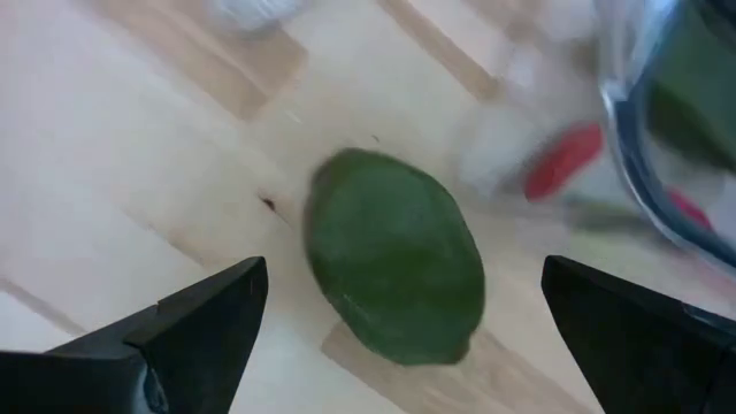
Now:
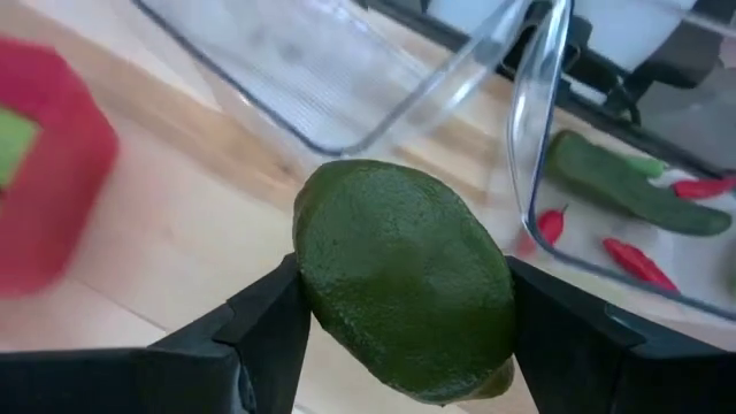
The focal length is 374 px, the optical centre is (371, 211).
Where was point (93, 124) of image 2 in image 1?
out of view
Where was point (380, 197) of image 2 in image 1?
moved
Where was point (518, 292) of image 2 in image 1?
on the gripper
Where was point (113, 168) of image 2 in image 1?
out of view
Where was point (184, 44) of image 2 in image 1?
out of view
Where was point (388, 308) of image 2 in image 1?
moved
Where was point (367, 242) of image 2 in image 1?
moved
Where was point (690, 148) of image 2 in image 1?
out of view
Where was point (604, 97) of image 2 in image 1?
out of view
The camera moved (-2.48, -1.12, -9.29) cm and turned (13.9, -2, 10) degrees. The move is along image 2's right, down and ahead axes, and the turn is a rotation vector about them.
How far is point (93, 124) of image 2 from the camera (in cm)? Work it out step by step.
Match in image 1: out of view, so can't triangulate
Depth: about 21.0 cm
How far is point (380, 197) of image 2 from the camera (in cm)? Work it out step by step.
Match in image 1: it moved, so can't triangulate
Depth: about 9.7 cm
